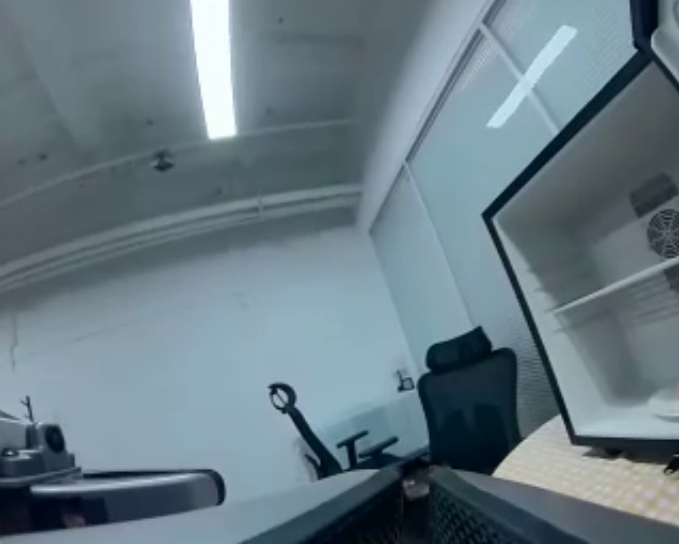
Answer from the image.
The point at (338, 178) has a depth from the camera of 11.0 ft.
The point at (385, 446) has a depth from the camera of 5.2 ft.
The point at (400, 254) has a depth from the camera of 8.9 ft.
The point at (154, 374) has a depth from the camera of 9.1 ft.
The point at (319, 35) has a depth from the camera of 8.0 ft.
